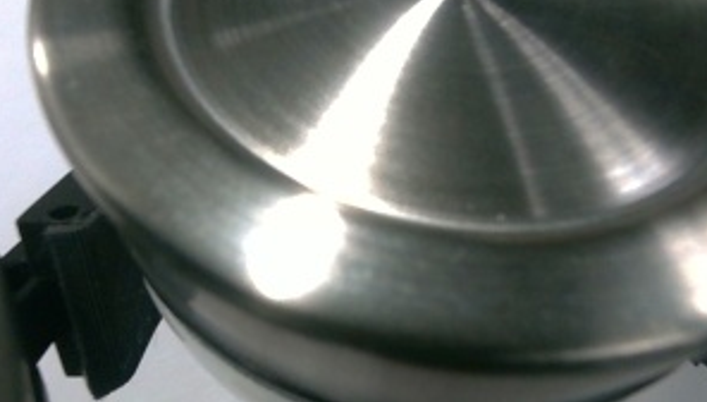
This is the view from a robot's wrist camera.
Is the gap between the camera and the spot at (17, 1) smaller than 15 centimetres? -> no
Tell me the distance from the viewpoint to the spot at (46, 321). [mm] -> approximately 77 millimetres
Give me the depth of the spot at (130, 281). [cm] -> approximately 8.4 centimetres
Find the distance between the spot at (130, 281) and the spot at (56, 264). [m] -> approximately 0.012 metres
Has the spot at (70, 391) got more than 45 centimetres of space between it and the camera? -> no
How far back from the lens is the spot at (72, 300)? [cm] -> approximately 7.6 centimetres
